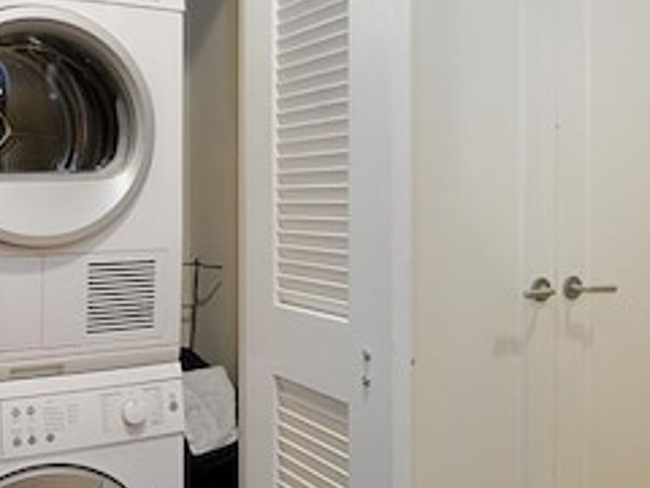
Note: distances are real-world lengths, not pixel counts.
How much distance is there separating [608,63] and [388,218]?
1.59 m

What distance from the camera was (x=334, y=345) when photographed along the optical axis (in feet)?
4.15

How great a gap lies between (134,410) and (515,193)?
1245 millimetres

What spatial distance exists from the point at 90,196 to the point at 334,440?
66 cm

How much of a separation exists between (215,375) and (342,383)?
763mm

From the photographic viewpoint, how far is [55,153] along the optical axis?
1608mm

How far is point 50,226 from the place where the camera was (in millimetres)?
1448

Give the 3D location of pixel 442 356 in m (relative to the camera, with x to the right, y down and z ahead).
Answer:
(0.30, 0.30, 2.14)

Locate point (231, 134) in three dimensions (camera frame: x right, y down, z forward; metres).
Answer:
(-0.25, -0.28, 2.00)

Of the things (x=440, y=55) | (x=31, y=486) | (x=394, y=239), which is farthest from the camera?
(x=440, y=55)

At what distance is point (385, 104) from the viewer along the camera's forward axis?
3.74 ft

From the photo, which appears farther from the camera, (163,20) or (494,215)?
(494,215)

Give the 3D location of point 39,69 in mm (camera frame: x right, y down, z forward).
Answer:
(-597, -363, 1567)

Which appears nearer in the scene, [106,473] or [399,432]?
[399,432]

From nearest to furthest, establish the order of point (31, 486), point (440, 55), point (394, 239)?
point (394, 239) < point (31, 486) < point (440, 55)

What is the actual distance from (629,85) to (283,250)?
1.55 m

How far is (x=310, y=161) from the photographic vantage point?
4.39 ft

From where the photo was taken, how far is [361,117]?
46.8 inches

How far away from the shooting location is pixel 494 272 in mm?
2228

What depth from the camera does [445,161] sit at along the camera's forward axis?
83.3 inches

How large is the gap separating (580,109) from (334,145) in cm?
135

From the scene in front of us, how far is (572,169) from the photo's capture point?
2.39 meters

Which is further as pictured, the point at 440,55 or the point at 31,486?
the point at 440,55
